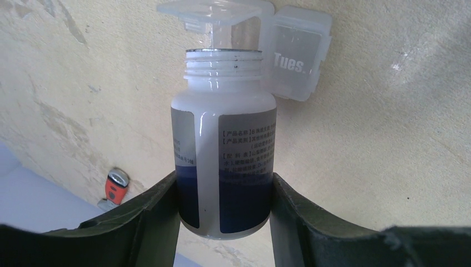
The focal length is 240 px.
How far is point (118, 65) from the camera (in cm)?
19.9
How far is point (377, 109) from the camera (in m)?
0.14
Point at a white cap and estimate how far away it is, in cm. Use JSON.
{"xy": [293, 40], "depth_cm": 12.8}
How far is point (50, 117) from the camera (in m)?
0.33
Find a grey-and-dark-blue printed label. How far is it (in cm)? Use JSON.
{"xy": [246, 129], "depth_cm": 9.8}
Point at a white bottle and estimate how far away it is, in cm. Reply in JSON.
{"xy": [224, 109], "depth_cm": 9.5}
